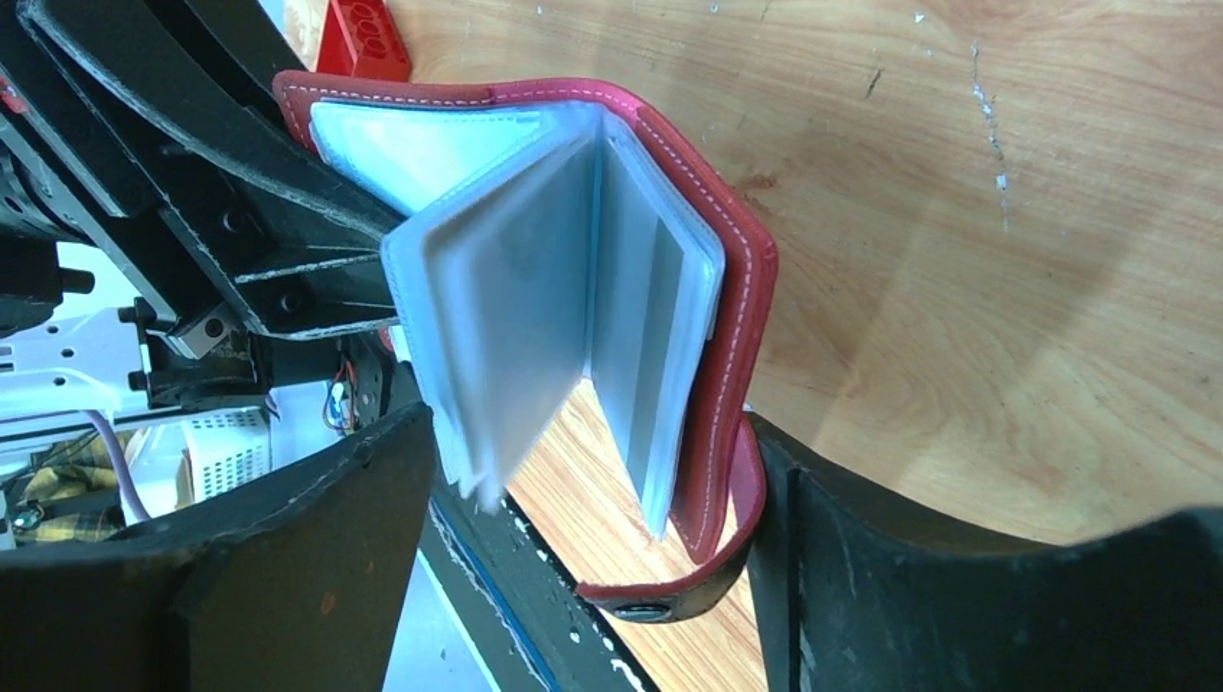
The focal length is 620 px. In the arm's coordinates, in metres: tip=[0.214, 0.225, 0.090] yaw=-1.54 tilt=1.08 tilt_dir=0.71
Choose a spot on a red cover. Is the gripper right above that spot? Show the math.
Red cover: pixel (720, 454)
Going straight down, the gripper lands at: (772, 378)
Error right in the picture ≈ 0.036 m, after correcting for the viewing angle (in raw pixels, the point is left of the landing spot)
Error up in the picture ≈ -0.003 m
Picture right, in the arm's axes = (cos(yaw), sin(yaw)) = (cos(-1.54), sin(-1.54)) = (0.031, -1.000)
Picture up, in the arm's axes = (-sin(yaw), cos(yaw)) = (1.000, 0.031)
Move = error right × picture right + error up × picture up = 0.036 × (0.031, -1.000) + (-0.003) × (1.000, 0.031) = (-0.002, -0.036) m
New position = tip + move = (0.214, 0.225) + (-0.002, -0.036) = (0.212, 0.189) m
Distance to move = √((-0.002)² + (-0.036)²) = 0.036 m
Lined up (within 0.02 m)? 0.036 ≥ 0.02, so no
